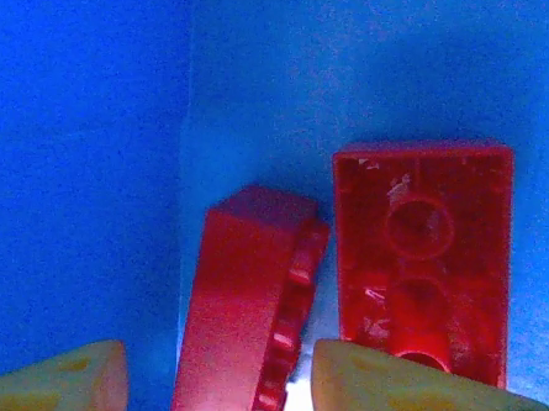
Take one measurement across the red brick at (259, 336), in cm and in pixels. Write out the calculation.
Real span ≈ 2.6 cm
Endpoints: (187, 319), (300, 347)
Span in the image = √((300 - 187)² + (347 - 319)²) = 116 px
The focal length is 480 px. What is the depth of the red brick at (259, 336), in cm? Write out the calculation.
Depth = focal length · real span / span in the image = 480 · 2.6 / 116 = 10.8 cm
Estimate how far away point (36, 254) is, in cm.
9.6
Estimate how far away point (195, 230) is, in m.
0.139
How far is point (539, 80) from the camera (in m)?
0.099
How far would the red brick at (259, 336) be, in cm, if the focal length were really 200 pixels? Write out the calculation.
Depth = focal length · real span / span in the image = 200 · 2.6 / 116 = 4.5 cm
